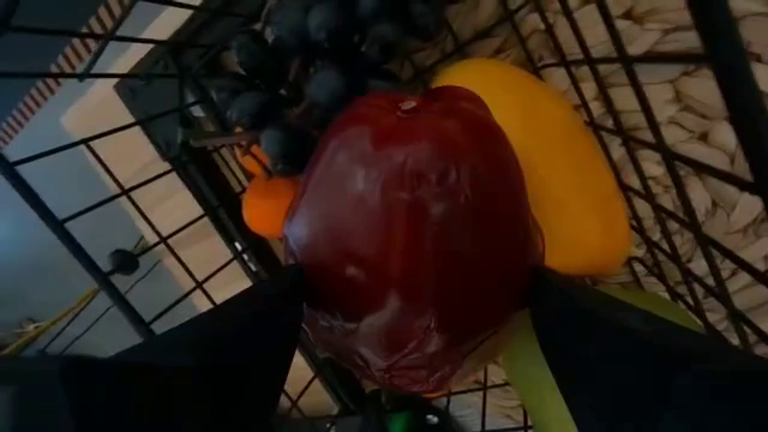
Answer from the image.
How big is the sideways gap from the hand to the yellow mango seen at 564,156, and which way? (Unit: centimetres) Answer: 5.7cm right
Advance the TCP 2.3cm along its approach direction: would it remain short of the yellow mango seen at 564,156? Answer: Yep
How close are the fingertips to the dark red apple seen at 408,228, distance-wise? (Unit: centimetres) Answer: Roughly 2.8cm
